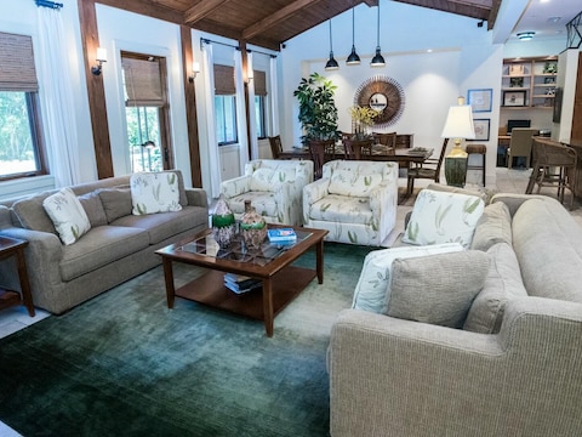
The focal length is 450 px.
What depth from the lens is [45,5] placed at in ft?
14.4

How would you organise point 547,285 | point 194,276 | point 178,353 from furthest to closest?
point 194,276 > point 178,353 > point 547,285

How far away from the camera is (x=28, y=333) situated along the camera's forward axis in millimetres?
2993

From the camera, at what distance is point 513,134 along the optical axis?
10000mm

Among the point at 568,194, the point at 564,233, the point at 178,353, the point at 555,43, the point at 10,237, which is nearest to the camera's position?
the point at 564,233

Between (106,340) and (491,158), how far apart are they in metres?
7.92

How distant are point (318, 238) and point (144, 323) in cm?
143

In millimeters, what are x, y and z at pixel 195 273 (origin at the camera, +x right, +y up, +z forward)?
(-861, -497, 4009)

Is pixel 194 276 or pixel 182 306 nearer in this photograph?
pixel 182 306

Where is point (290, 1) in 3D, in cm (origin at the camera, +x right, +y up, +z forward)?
(-2, 363, 751)

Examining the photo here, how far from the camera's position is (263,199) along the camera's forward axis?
4.98m

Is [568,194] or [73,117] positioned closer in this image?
[73,117]

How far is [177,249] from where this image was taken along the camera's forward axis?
10.8 feet

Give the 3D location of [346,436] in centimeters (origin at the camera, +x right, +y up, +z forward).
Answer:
(22, -87, 179)

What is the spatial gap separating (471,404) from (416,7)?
27.1 ft

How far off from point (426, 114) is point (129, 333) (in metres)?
7.79

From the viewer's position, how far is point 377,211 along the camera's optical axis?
14.5 feet

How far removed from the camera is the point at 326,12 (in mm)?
8556

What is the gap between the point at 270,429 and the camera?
6.75ft

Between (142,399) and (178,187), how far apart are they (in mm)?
2800

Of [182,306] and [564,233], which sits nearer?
[564,233]

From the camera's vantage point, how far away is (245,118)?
26.4 feet

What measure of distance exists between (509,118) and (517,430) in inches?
437
